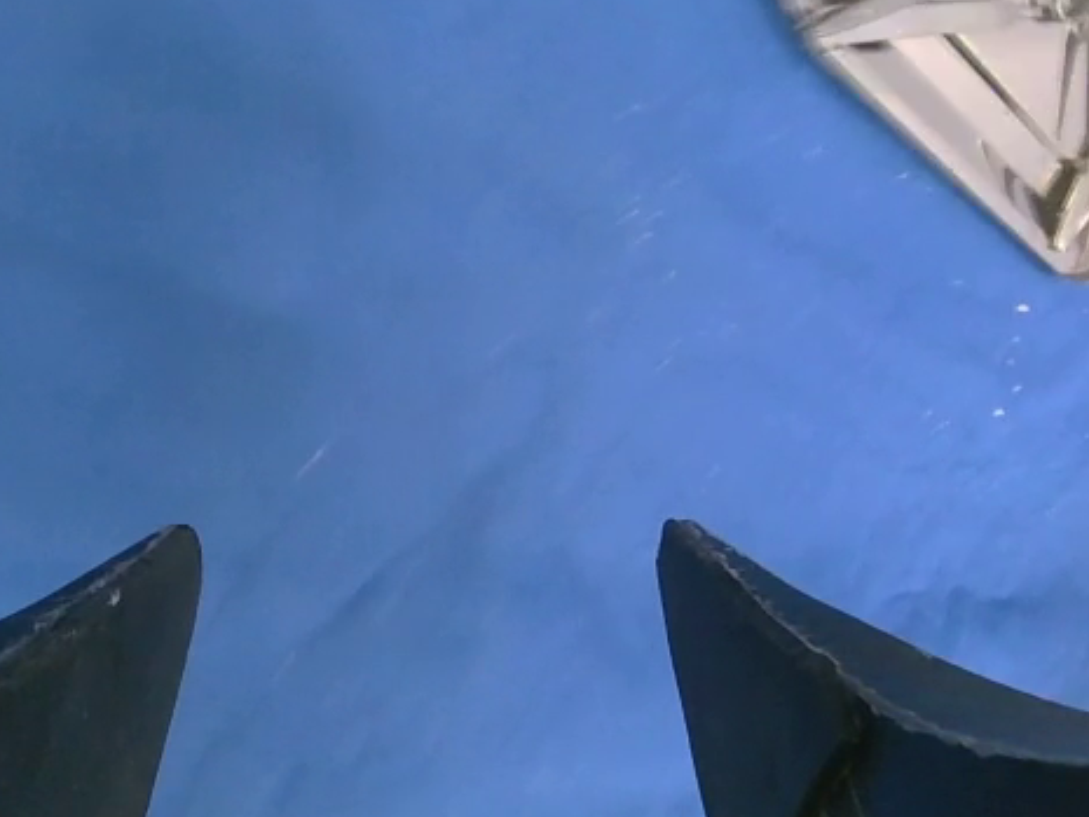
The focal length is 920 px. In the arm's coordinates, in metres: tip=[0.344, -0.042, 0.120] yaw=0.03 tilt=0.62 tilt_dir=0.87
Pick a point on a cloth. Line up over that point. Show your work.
Cloth: pixel (303, 235)
Where the gripper would land: (267, 332)
Offset right in the image: about 0.011 m
Offset up in the image: about 0.025 m
Image right, in the arm's axes = (cos(yaw), sin(yaw)) = (cos(0.03), sin(0.03)) = (1.000, 0.030)
Image up, in the arm's axes = (-sin(yaw), cos(yaw)) = (-0.030, 1.000)
Move = offset right * image right + offset up * image up = 0.011 * (1.000, 0.030) + 0.025 * (-0.030, 1.000) = (0.010, 0.025) m
New position = tip + move = (0.344, -0.042) + (0.010, 0.025) = (0.354, -0.017) m
Distance to move = sqrt(0.010^2 + 0.025^2) = 0.027 m
Lined up to begin with (within 0.02 m)? 0.027 >= 0.02, so no
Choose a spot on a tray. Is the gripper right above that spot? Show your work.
Tray: pixel (1029, 24)
Where the gripper would land: (267, 332)
Offset right in the image: about 0.267 m
Offset up in the image: about 0.076 m
Image right, in the arm's axes = (cos(yaw), sin(yaw)) = (cos(0.03), sin(0.03)) = (1.000, 0.030)
Image up, in the arm's axes = (-sin(yaw), cos(yaw)) = (-0.030, 1.000)
Move = offset right * image right + offset up * image up = 0.267 * (1.000, 0.030) + 0.076 * (-0.030, 1.000) = (0.265, 0.084) m
New position = tip + move = (0.344, -0.042) + (0.265, 0.084) = (0.609, 0.042) m
Distance to move = sqrt(0.265^2 + 0.084^2) = 0.278 m
Lined up (within 0.02 m)? 0.278 >= 0.02, so no
